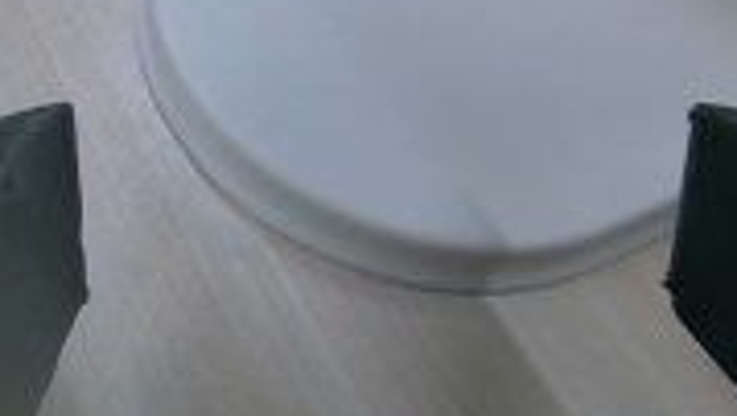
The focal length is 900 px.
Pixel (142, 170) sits 13.6 centimetres from the camera.
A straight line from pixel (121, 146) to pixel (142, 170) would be 0.6 centimetres long.
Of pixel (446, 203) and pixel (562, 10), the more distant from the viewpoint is pixel (562, 10).
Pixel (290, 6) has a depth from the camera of 14.3 centimetres.
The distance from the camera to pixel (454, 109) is 14.0 centimetres.
